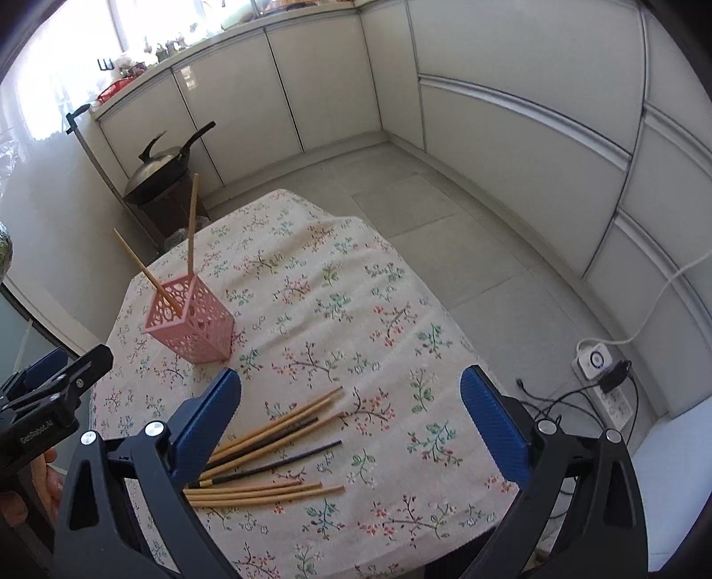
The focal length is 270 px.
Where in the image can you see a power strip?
[615, 409]

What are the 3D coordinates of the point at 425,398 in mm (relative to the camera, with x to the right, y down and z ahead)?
(73, 103, 251)

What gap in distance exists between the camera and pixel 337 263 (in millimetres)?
384

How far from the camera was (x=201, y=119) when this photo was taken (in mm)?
841

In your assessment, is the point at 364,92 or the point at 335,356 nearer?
the point at 335,356

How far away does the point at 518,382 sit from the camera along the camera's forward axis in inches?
18.22

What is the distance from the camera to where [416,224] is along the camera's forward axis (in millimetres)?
809

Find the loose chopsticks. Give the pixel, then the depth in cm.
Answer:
(267, 463), 23.6 cm

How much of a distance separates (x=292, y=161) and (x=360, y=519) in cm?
131.6

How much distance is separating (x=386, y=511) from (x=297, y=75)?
1.31 metres

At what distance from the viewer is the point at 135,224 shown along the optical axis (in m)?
0.87

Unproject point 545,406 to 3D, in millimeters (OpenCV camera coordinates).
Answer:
(388, 224, 413)

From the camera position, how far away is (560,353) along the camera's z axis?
46.9 centimetres

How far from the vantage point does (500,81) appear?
1.374 feet

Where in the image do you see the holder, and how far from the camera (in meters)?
(192, 325), 0.262 meters

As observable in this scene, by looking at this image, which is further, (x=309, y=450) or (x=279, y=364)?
(x=279, y=364)

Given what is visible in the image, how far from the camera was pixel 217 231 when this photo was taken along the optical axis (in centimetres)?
50.1

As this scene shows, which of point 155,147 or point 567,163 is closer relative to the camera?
point 567,163

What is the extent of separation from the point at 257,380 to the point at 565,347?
0.62 metres

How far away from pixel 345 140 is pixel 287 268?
103.5cm
